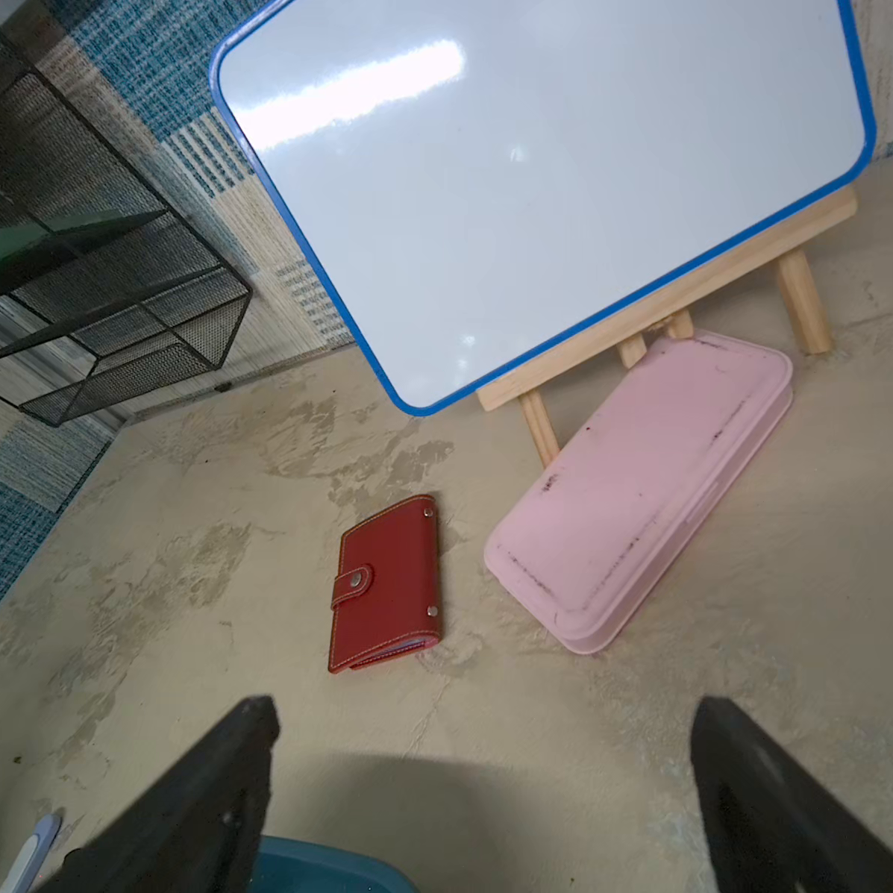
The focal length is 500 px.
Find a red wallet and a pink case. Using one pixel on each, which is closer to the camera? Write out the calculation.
Red wallet: at (384, 588), depth ≈ 34.2 cm
Pink case: at (588, 539), depth ≈ 28.0 cm
Compare the depths: 28.0 < 34.2
Closer: pink case
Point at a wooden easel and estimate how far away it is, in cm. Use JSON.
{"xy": [777, 244], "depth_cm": 27.2}
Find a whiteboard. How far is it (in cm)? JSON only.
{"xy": [509, 160], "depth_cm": 27.2}
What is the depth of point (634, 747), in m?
0.24
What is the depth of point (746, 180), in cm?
27.1
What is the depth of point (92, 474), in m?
0.74
